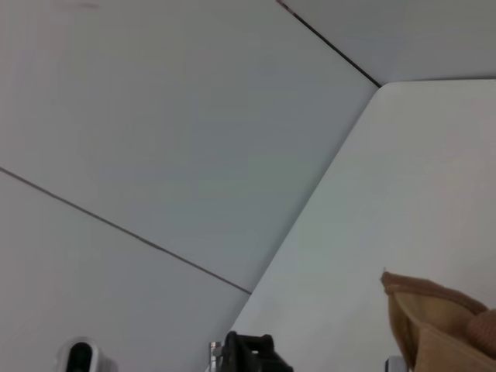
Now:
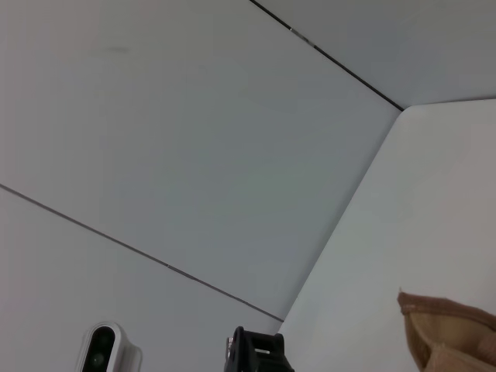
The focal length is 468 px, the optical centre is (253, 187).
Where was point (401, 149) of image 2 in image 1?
[377, 127]
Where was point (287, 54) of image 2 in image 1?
[267, 22]
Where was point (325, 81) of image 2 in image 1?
[304, 53]
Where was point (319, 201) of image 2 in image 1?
[292, 176]
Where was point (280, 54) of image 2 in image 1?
[259, 21]
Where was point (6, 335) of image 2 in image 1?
out of view
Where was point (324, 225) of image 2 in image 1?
[296, 199]
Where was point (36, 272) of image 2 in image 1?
out of view
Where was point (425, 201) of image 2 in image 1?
[397, 180]
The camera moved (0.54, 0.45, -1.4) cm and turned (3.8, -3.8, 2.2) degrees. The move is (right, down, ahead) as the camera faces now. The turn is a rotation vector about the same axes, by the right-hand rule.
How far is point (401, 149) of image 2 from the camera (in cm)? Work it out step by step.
Same point in image 1: (377, 127)
Lens distortion: small
Corrected for the turn = (377, 127) rotated by (-3.8, 3.8, -2.2) degrees = (408, 152)
Parallax in x = 408 − 401 = 7 px, too small to triangulate
Depth ≈ 68.6 cm
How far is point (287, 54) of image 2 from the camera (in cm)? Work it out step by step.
Same point in image 1: (267, 22)
Lens distortion: small
Corrected for the turn = (267, 22) rotated by (-3.8, 3.8, -2.2) degrees = (292, 55)
Parallax in x = 292 − 287 = 5 px, too small to triangulate
Depth ≈ 68.6 cm
